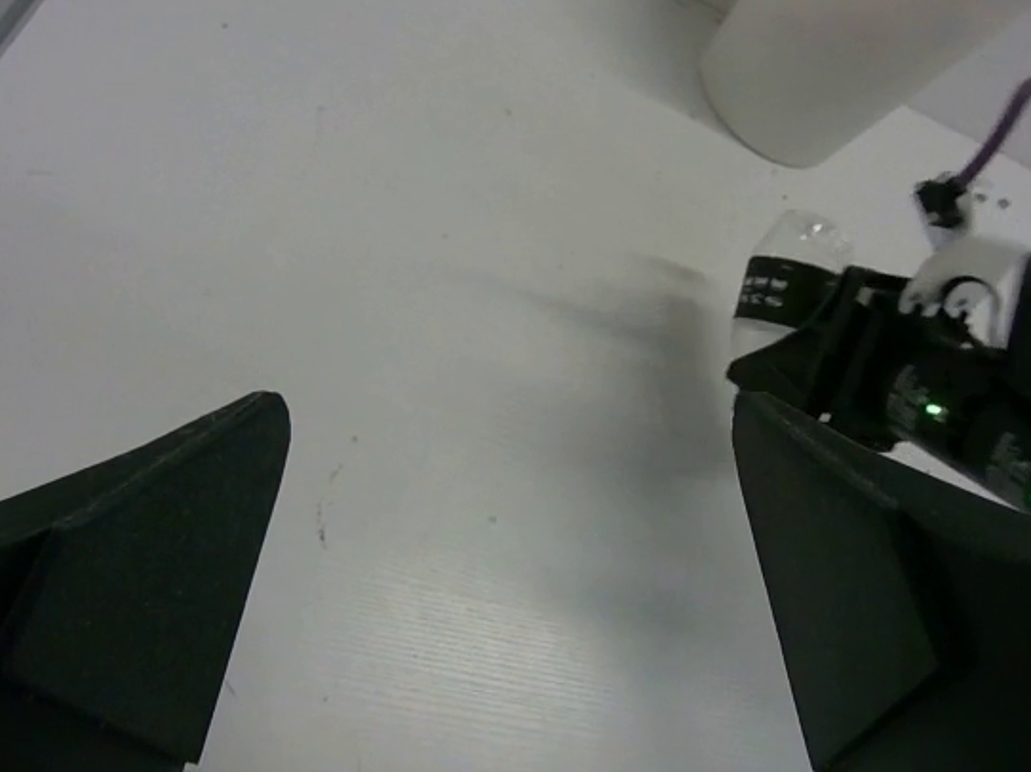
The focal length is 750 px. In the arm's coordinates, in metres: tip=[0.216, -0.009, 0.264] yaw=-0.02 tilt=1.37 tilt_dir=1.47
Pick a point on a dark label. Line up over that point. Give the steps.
Dark label: pixel (784, 291)
Where the gripper would land: (329, 583)
Gap right in the picture ≈ 0.219 m
Gap up in the picture ≈ 0.154 m
Picture right, in the arm's axes = (cos(yaw), sin(yaw)) = (cos(-0.02), sin(-0.02)) = (1.000, -0.020)
Picture up, in the arm's axes = (-sin(yaw), cos(yaw)) = (0.020, 1.000)
Move = gap right × picture right + gap up × picture up = 0.219 × (1.000, -0.020) + 0.154 × (0.020, 1.000) = (0.222, 0.150) m
Target = tip + move = (0.216, -0.009) + (0.222, 0.150) = (0.438, 0.141) m
Distance to move = √(0.222² + 0.150²) = 0.268 m
Lined up to begin with (within 0.02 m)? 0.268 ≥ 0.02, so no
